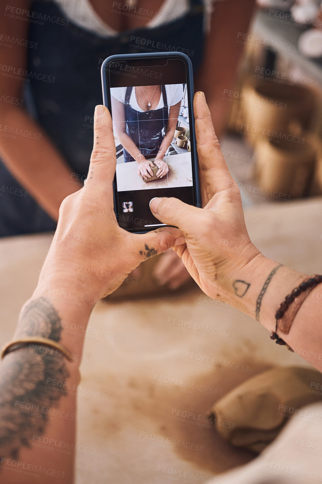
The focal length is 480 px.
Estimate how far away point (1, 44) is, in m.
0.502
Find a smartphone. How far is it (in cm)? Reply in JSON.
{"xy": [150, 133], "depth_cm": 39.5}
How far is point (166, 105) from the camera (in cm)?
39.5
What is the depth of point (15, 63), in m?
0.531
